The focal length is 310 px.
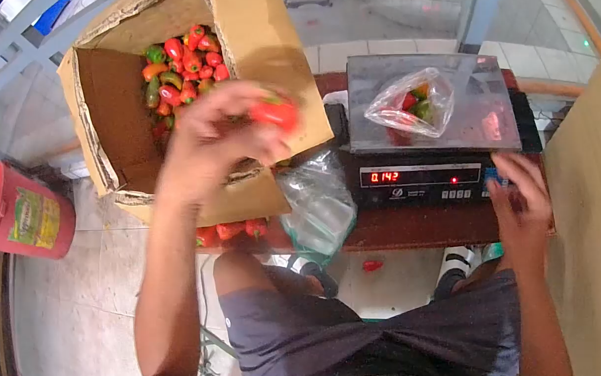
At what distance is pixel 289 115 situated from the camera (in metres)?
0.273

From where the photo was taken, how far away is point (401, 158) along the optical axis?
21.46 inches

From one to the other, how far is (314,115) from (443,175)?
0.297 meters

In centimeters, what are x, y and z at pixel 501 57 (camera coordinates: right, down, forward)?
(87.9, -58.9, 104.0)

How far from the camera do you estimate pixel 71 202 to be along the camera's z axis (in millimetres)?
1457

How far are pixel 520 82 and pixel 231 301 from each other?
1.319m

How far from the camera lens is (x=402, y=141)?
53.6 centimetres

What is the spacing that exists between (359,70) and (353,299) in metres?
0.721

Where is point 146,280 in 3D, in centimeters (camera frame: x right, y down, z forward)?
(-16.6, 9.7, 28.5)

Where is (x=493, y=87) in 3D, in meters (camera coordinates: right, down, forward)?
(0.393, -0.212, 0.511)

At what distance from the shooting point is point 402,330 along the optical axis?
0.446 m

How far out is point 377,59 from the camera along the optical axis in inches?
23.18

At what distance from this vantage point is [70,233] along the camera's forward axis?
1410 millimetres

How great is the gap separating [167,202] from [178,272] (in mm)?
77

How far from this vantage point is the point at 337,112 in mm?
678

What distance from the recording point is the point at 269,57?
1.200 ft
